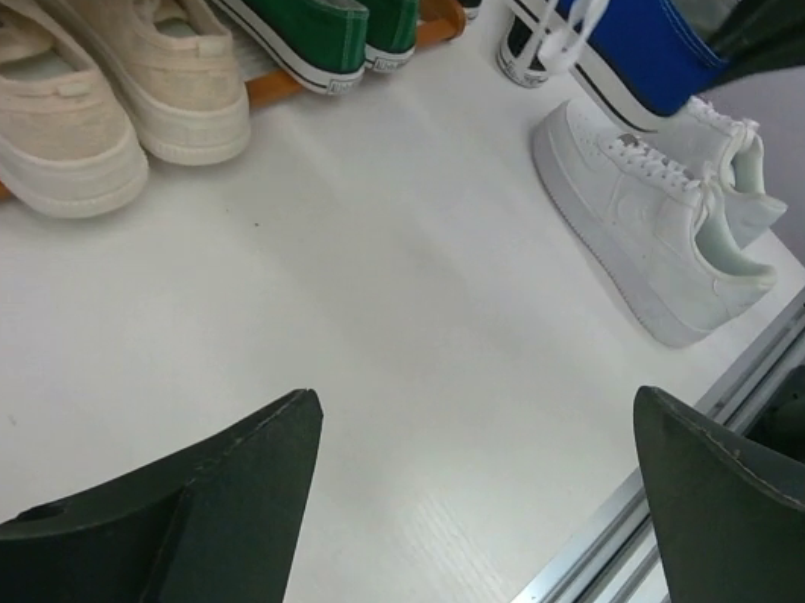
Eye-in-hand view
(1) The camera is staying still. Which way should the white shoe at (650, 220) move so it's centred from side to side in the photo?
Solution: left
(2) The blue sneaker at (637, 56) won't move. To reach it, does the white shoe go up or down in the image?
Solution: up
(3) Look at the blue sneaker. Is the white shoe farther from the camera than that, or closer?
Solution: farther
